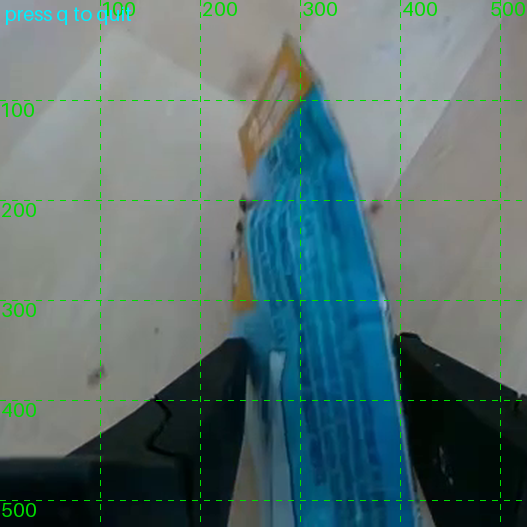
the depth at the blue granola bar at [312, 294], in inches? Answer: About 3.6 inches from the camera.
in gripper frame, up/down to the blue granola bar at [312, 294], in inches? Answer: It's 0.7 inches up.
